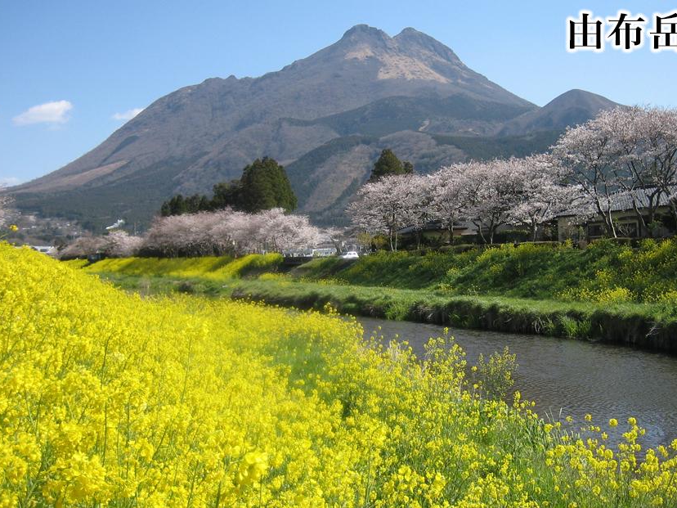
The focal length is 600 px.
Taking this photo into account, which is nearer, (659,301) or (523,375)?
(523,375)

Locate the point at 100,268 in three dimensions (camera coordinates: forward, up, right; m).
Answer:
(66.80, -1.63, -26.28)

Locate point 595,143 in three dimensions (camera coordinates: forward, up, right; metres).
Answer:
(28.55, 5.37, 12.50)

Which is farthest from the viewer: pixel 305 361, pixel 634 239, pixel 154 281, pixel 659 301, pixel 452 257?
pixel 154 281

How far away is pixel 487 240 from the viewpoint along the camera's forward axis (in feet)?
151

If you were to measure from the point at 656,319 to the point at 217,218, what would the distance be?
54826mm

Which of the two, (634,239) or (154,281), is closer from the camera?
(634,239)

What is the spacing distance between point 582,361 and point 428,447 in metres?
9.44

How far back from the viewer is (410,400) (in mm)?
6912

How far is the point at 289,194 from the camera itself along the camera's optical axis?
2746 inches

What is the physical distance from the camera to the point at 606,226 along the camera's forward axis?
38.2 meters

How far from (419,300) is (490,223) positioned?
22793mm

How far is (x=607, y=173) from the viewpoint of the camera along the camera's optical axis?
104 ft

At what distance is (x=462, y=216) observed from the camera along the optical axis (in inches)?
1827

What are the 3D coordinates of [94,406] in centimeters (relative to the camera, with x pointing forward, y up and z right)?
(337, -85, -136)

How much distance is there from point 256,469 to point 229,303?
1763 centimetres

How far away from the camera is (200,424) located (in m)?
4.22

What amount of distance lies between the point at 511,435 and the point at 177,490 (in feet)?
16.4

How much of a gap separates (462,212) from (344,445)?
4232 centimetres

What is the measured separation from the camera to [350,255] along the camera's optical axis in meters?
53.2

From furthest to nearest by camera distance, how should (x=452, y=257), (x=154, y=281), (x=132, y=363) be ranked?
(x=154, y=281), (x=452, y=257), (x=132, y=363)

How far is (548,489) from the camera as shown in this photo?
546 centimetres

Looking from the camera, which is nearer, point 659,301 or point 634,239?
point 659,301
